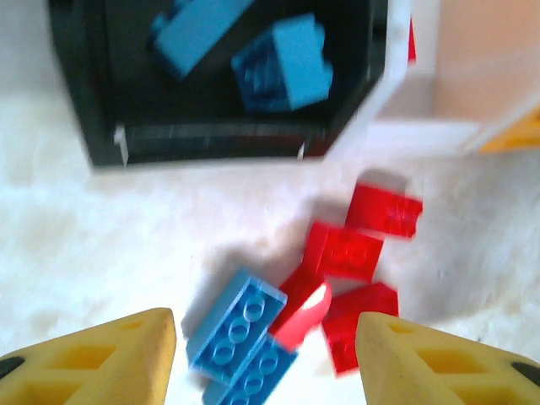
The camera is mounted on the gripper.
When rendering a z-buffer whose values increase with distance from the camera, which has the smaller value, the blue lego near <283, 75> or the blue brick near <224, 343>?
The blue lego.

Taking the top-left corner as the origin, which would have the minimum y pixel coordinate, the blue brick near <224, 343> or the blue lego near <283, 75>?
The blue lego.

